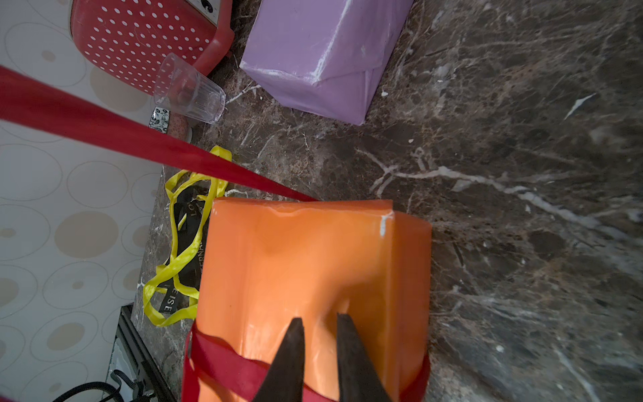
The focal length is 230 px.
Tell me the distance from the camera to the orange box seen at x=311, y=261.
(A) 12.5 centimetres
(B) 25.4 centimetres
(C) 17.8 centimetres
(A) 12.5 centimetres
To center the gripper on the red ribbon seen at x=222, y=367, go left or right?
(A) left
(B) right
(A) left
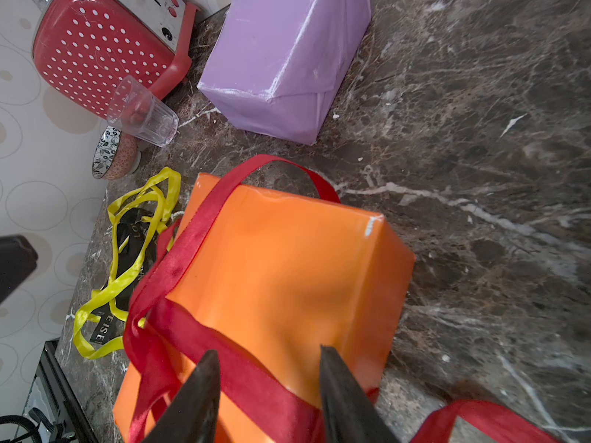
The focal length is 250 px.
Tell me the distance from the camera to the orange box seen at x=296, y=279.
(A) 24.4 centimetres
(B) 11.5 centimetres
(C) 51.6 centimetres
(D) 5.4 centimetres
(B) 11.5 centimetres
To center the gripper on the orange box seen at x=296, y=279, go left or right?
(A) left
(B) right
(B) right
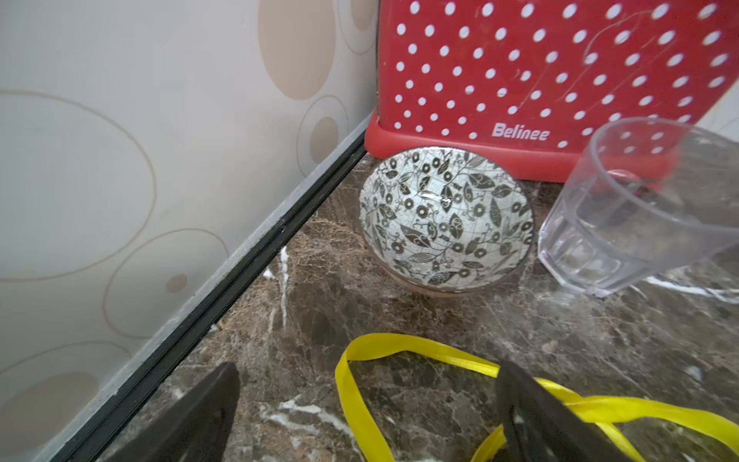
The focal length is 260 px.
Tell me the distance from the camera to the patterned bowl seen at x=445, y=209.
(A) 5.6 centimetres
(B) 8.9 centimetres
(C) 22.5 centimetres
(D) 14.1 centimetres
(C) 22.5 centimetres
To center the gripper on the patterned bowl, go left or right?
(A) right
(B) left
(A) right
